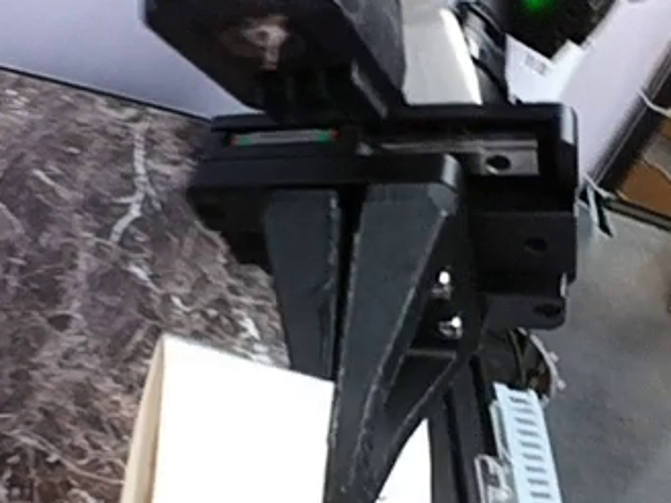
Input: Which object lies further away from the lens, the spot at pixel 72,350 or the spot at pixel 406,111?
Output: the spot at pixel 72,350
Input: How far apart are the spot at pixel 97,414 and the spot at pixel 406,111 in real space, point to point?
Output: ~31.7 centimetres
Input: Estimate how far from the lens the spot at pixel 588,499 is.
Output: ~48.1 centimetres
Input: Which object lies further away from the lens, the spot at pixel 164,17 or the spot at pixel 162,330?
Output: the spot at pixel 162,330
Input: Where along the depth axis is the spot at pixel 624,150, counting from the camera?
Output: ~77.4 centimetres
